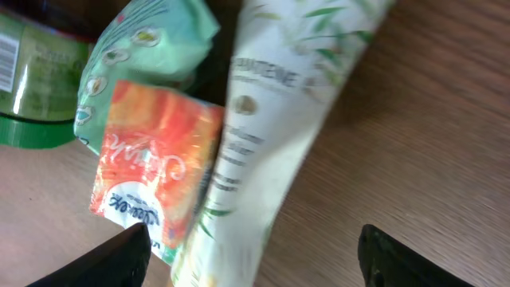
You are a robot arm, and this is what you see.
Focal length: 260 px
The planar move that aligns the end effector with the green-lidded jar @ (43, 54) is 120 mm left and 56 mm up.
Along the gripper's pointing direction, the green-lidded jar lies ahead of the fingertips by 81 mm.
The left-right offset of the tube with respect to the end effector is 21 mm right.
